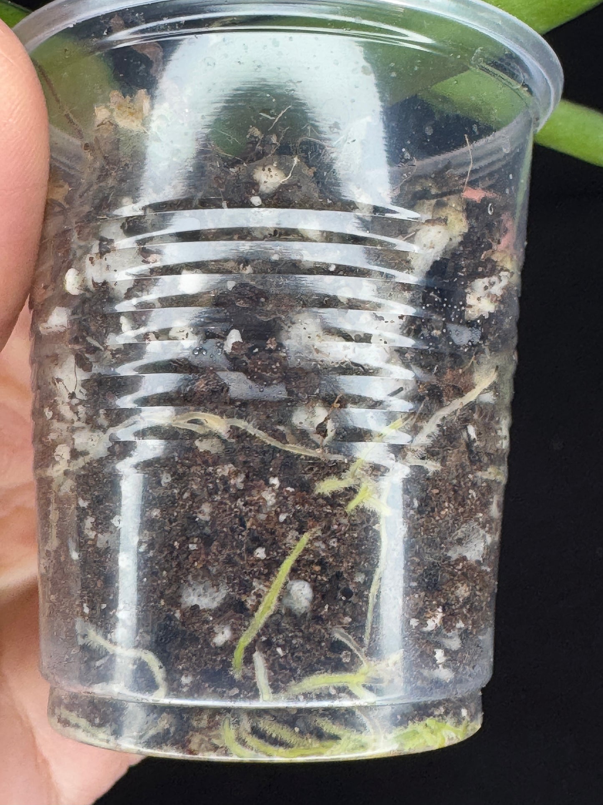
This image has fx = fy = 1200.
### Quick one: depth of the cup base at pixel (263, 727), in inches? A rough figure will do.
Approximately 5 inches

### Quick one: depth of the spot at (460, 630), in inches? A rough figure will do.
Approximately 5 inches

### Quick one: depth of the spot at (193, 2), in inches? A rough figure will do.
Approximately 4 inches

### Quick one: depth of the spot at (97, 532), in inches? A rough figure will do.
Approximately 5 inches

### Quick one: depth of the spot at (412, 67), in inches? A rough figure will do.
Approximately 5 inches

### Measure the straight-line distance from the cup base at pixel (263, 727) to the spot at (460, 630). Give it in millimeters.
Approximately 22 millimeters

